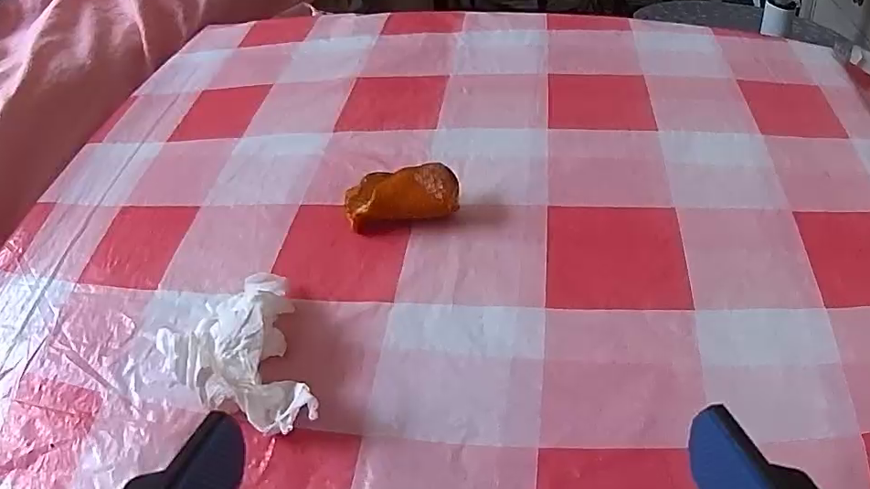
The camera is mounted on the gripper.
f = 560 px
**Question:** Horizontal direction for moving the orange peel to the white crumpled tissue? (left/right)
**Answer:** left

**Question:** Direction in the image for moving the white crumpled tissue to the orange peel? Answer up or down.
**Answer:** up

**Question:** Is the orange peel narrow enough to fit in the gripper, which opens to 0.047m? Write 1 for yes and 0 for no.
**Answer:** 1

